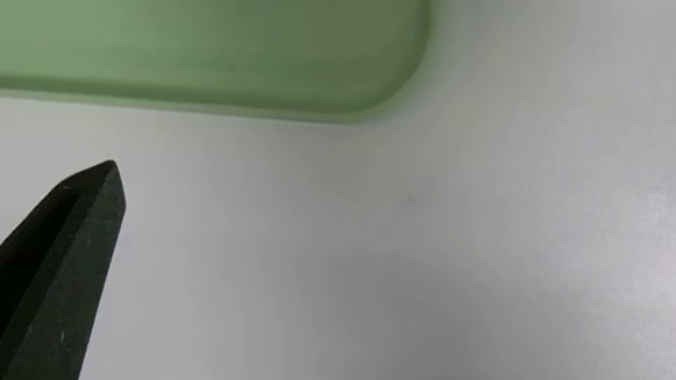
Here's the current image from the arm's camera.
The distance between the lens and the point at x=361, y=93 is 11.3 in.
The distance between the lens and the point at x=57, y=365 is 3.9 in.
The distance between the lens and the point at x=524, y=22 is 10.6 in.
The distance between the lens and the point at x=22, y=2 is 12.3 in.
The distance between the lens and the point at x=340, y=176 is 11.5 in.
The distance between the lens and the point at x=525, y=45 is 10.7 in.
